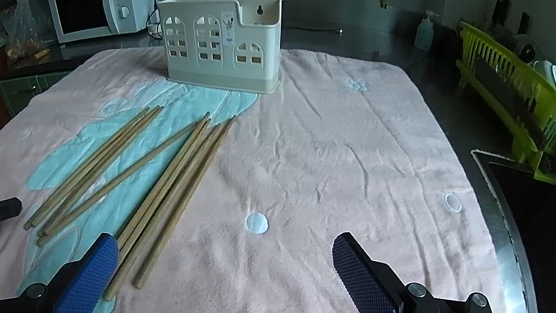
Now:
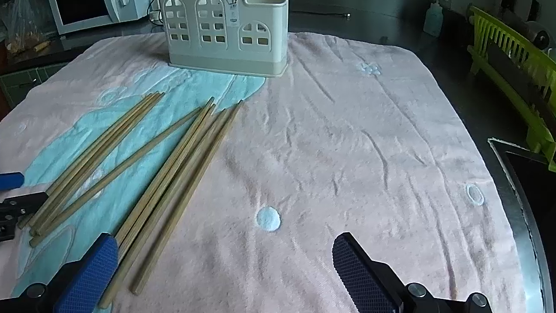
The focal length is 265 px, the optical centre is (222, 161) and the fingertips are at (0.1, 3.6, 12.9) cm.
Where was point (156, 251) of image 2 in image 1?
[157, 249]
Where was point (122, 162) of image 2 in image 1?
[125, 170]
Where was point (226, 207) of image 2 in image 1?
[219, 212]
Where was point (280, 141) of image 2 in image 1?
[269, 154]
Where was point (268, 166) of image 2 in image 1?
[258, 176]
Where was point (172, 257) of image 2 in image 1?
[172, 254]
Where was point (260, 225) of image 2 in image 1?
[249, 228]
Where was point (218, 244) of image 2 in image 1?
[212, 244]
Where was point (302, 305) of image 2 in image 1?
[286, 298]
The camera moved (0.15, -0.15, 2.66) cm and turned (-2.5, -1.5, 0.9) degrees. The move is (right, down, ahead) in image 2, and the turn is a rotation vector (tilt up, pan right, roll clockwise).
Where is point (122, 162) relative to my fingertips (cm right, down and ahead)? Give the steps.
Same point in image 1: (125, 170)
Lens distortion: small
Corrected for the turn = (125, 170) rotated by (2.5, 1.5, -0.9) degrees = (133, 160)
Shift in x = 133 - 122 = 11 px
Pixels from centre = 133 - 222 = -89 px
Depth = (focal length * move right - pixels from centre * move ahead) / shift = (265 * 0.15 - (-89) * 2.66) / 11 = (39.75 - (-236.74)) / 11 = 276.49 / 11 = 25.1 cm
Right of the camera ~ -10.0 cm
Down from the camera ~ 0.2 cm
Offset = (right, down, depth) - fingertips = (-10.0, 0.2, 25.1) - (0.1, 3.6, 12.9) = (-10.1, -3.4, 12.2) cm
Is that point where the fingertips would close? no
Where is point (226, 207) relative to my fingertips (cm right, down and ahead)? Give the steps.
Same point in image 1: (219, 212)
Lens distortion: small
Corrected for the turn = (219, 212) rotated by (2.5, 1.5, -0.9) degrees = (227, 200)
Shift in y = 200 - 207 = -7 px, too small to triangulate
Depth by eye ~ 21.1 cm
Right of the camera = (x - centre x) * depth / focal length = (226 - 222) * 21.1 / 265 = 0.3 cm
Down from the camera = (y - centre y) * depth / focal length = (207 - 161) * 21.1 / 265 = 3.7 cm
Offset = (right, down, depth) - fingertips = (0.3, 3.7, 21.1) - (0.1, 3.6, 12.9) = (0.2, 0.1, 8.2) cm
Is that point where the fingertips would close? no
